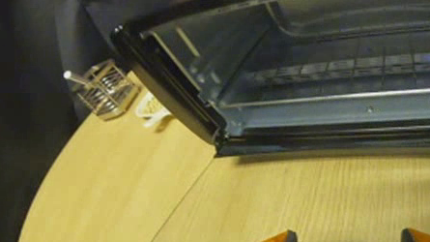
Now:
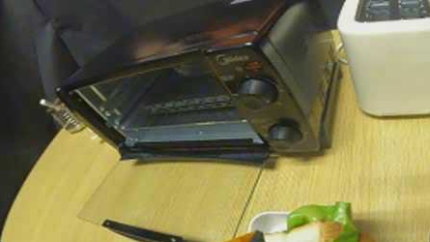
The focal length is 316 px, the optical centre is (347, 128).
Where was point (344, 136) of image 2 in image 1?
out of view
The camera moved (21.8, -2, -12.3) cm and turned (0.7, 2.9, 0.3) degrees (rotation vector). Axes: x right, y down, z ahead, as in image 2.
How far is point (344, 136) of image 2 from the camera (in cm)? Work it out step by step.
Match in image 1: out of view, so can't triangulate
Depth ≈ 39.0 cm
